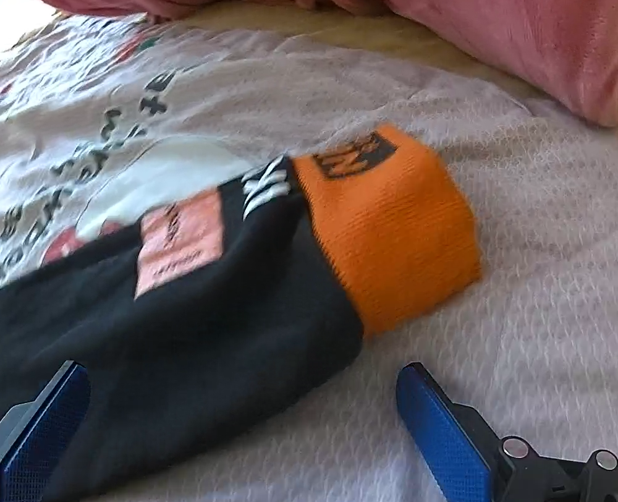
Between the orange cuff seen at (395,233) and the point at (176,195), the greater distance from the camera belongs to the point at (176,195).
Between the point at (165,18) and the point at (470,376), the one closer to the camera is the point at (470,376).
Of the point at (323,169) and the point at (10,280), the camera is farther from the point at (10,280).
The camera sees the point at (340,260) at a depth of 11.1 cm.
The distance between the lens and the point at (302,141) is 17.9 cm.
